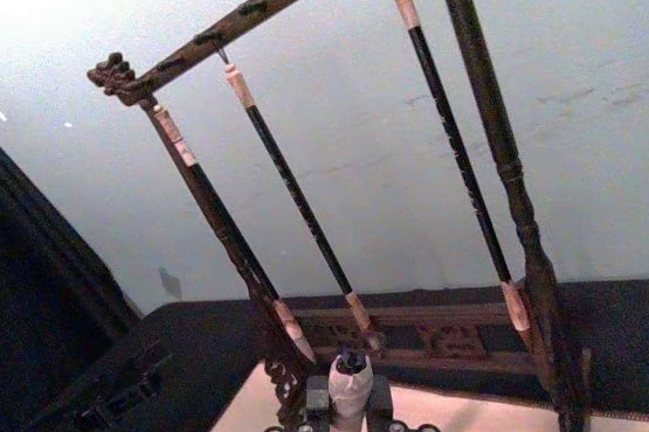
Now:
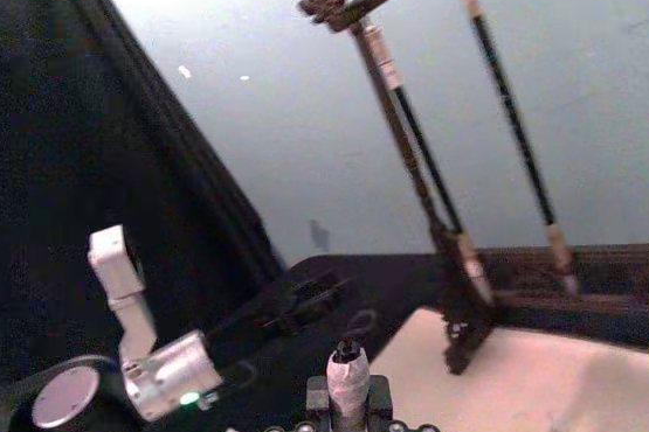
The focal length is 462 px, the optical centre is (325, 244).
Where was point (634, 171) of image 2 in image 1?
[434, 222]
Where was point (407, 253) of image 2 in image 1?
hidden
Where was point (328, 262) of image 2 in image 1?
[181, 310]
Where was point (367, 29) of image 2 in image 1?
[155, 108]
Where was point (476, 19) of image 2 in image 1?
[250, 109]
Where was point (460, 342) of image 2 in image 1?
[291, 401]
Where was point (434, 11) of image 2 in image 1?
[246, 73]
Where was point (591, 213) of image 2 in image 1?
[407, 258]
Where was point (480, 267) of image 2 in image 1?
[298, 330]
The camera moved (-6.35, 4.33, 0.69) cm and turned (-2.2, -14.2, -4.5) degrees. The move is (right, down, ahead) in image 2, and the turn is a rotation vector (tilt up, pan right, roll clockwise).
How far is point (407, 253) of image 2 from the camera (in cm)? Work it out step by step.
In image 1: hidden, so can't triangulate
Depth by eye: about 75.5 cm
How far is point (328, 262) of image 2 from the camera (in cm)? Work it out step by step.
In image 1: (181, 310)
Lens distortion: small
Without the rotation = (181, 310) rotated by (2.2, 14.2, 4.5) degrees = (296, 283)
Disparity in x = 296 - 328 = -32 px
Pixels from centre = 296 - 325 = -29 px
Depth = (focal length * move right - pixels from centre * move ahead) / disparity = (462 * (-6.35) - (-29) * 0.69) / (-32) = (-2933.7 - (-20.01)) / (-32) = -2913.69 / (-32) = 91.1 cm
